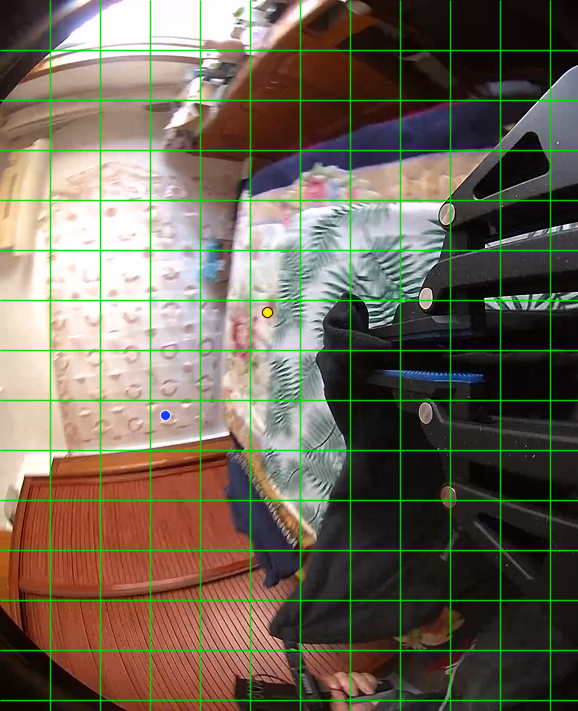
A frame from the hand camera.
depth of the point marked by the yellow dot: 44 inches
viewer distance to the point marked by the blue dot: 83 inches
